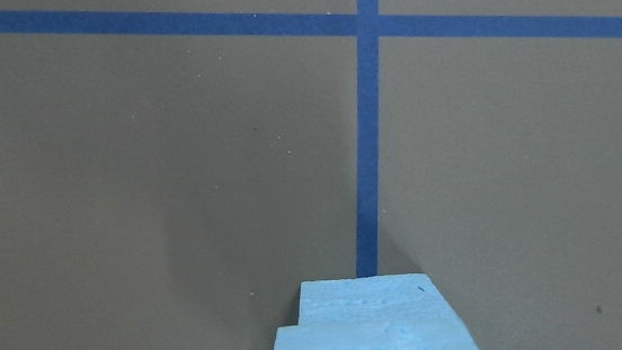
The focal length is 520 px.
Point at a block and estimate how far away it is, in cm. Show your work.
Position in the image: (376, 338)
Edge pixels: (277, 337), (471, 337)
Apparent span = 471 − 277 = 194 px
Physical span ≈ 5.8 cm
Depth = focal length × physical span / apparent span = 520 × 5.8 / 194 = 15.5 cm
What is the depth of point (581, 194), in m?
0.251
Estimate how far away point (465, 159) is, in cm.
24.7
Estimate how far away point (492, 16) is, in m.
0.246
